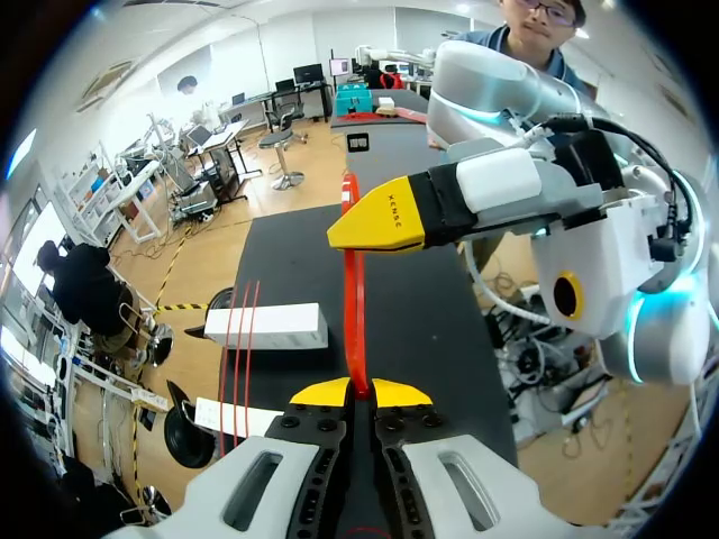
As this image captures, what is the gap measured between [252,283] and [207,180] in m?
2.305

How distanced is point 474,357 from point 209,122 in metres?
3.310

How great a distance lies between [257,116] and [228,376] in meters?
5.002

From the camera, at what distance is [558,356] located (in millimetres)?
848

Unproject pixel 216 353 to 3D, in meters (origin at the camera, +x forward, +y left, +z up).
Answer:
(1.320, 1.000, -0.510)

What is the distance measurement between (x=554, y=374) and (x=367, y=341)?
3.512 feet

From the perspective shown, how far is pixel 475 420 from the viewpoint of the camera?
411mm

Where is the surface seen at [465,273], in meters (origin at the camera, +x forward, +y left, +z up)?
(0.643, -0.290, 0.012)

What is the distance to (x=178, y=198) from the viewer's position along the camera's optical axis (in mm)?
2004

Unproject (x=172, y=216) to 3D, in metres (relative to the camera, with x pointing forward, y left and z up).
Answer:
(2.112, 2.328, 0.744)

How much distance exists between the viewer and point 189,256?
6.095ft

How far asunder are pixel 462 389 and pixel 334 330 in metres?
0.332

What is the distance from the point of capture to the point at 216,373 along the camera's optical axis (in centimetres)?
123.8

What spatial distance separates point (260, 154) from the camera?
10.023 ft

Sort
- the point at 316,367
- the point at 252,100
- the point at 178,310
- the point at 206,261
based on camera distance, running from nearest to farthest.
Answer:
the point at 316,367 < the point at 178,310 < the point at 206,261 < the point at 252,100

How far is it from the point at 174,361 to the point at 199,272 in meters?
0.816

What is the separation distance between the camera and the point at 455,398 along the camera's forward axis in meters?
0.448

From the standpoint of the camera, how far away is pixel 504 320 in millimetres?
1189

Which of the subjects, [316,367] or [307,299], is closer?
[316,367]

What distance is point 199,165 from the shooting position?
10.094ft

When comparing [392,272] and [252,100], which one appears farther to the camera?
[252,100]

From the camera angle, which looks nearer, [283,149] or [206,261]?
[206,261]

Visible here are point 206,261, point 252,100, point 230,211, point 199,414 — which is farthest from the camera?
point 252,100
